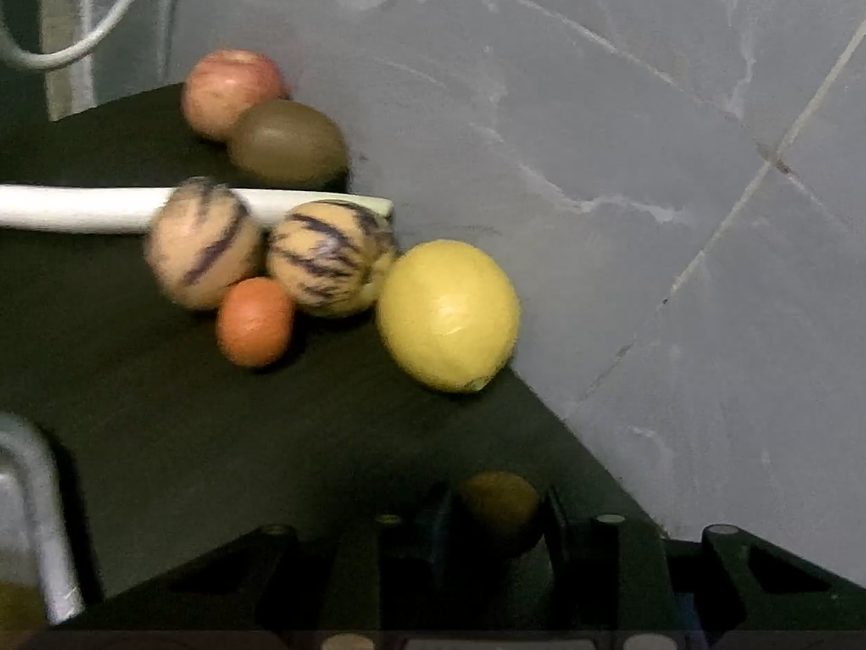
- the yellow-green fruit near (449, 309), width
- 2.1 in or so.
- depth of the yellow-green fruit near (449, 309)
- Estimated at 7.0 in.
